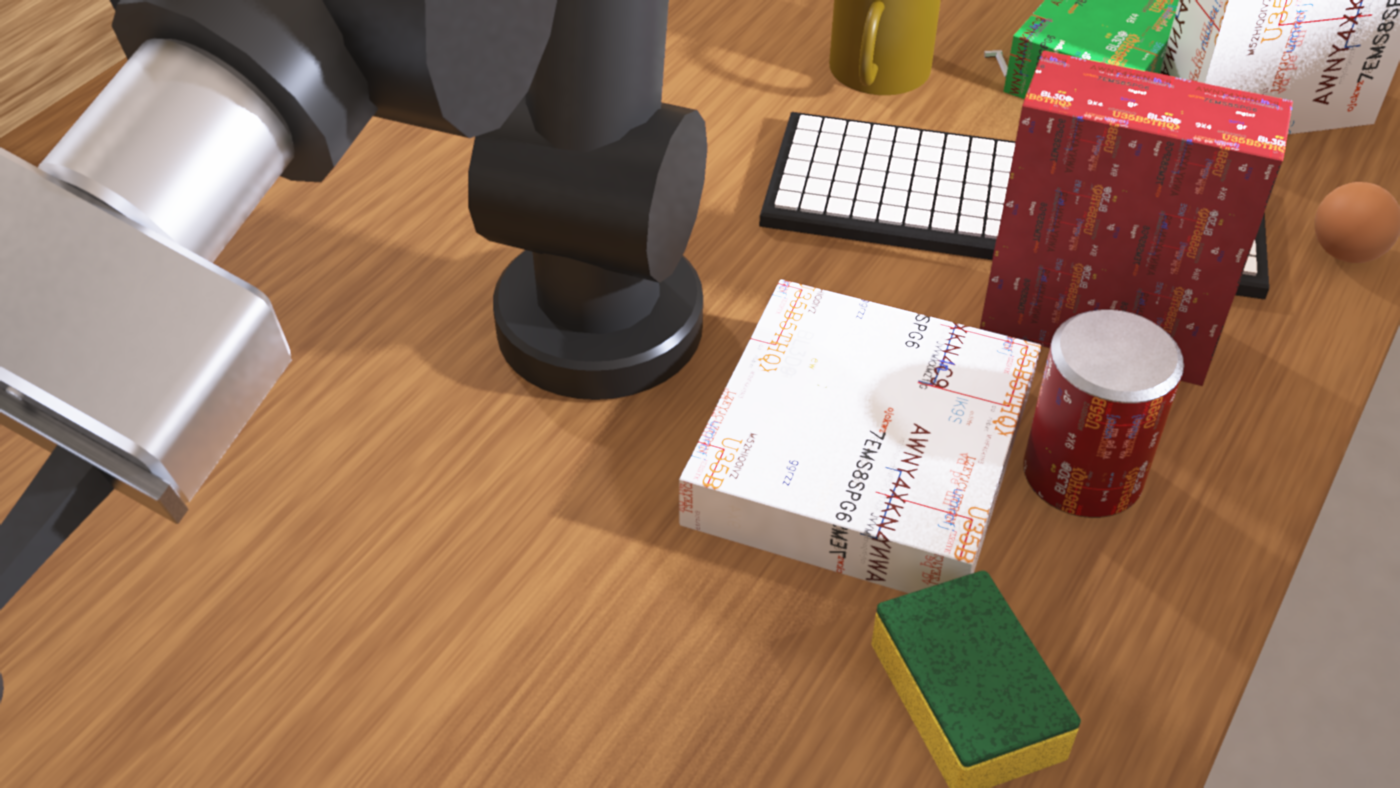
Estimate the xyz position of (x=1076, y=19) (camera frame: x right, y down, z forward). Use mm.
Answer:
(299, -297, 1188)

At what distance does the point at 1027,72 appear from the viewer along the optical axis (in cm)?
118.7

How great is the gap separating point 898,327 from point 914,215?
0.491 ft

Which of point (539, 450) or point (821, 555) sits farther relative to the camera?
point (539, 450)

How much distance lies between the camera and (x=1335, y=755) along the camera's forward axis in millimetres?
1778

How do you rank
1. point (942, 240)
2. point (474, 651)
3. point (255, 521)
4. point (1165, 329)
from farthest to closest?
point (942, 240)
point (1165, 329)
point (255, 521)
point (474, 651)

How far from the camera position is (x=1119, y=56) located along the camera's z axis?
3.780 ft

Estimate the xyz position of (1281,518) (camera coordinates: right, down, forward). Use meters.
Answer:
(0.352, 0.075, 0.908)

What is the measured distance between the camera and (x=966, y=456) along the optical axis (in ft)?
2.896

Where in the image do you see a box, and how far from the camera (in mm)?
(1132, 202), 904 mm

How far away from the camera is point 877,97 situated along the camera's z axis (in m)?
1.206

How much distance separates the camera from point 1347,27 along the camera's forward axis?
1.107 m

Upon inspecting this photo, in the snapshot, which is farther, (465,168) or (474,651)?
(465,168)

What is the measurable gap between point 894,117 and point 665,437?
0.385 metres

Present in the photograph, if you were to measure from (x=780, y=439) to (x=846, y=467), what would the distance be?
4.4 centimetres

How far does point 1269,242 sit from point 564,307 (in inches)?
20.40

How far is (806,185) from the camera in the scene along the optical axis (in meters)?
1.106

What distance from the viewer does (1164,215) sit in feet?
2.961
